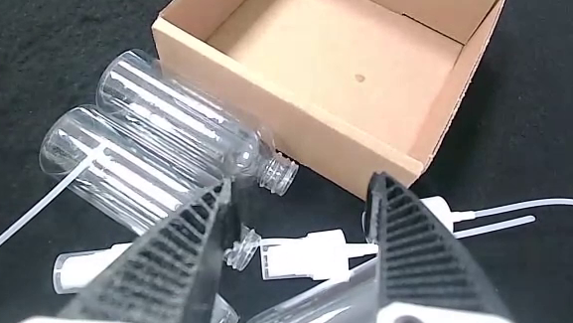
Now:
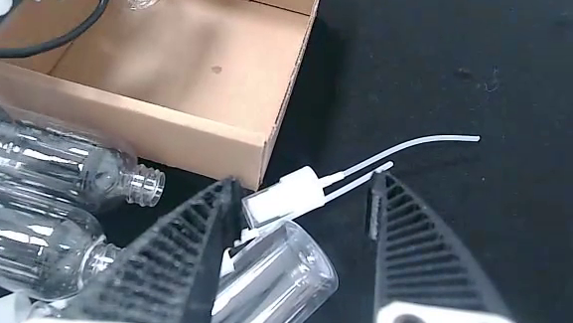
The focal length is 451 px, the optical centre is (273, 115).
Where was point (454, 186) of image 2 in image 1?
out of view
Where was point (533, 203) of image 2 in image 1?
out of view
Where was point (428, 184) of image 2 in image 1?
[563, 249]
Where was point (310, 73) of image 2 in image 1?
hidden
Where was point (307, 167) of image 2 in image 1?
[439, 197]
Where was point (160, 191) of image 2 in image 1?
[289, 182]
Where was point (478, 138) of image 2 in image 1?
out of view
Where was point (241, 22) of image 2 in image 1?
[390, 33]
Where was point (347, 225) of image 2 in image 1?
hidden
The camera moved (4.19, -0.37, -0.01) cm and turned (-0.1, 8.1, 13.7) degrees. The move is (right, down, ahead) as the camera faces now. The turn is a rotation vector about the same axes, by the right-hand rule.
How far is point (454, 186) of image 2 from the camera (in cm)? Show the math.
In image 1: out of view, so can't triangulate
Depth ~ 25.9 cm
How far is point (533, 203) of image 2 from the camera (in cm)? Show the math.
In image 1: out of view, so can't triangulate
Depth ~ 25.8 cm
